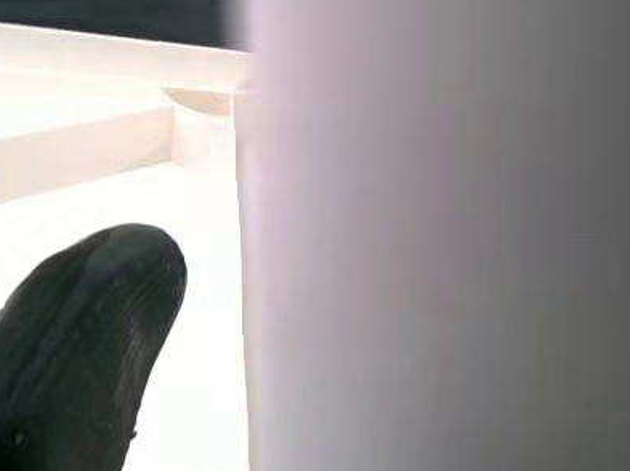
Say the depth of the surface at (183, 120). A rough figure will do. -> ~0.33 metres.
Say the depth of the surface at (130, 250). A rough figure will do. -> ~0.09 metres.
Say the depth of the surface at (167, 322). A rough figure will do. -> ~0.09 metres.
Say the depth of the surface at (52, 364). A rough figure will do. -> ~0.07 metres.
